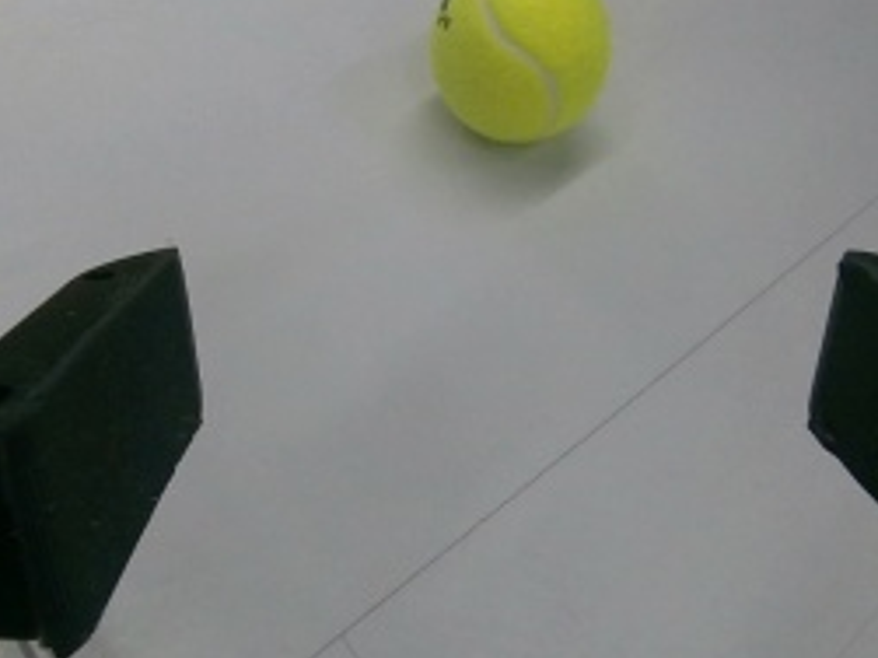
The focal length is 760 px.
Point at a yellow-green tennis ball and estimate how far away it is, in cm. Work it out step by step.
Location: (522, 50)
Endpoints: (432, 47), (610, 47)
Apparent size = 610 - 432 = 178 px
Actual size ~ 6.3 cm
Depth = focal length * actual size / apparent size = 760 * 6.3 / 178 = 26.9 cm
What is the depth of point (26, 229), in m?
0.253
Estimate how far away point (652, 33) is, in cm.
35.3
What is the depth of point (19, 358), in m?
0.073
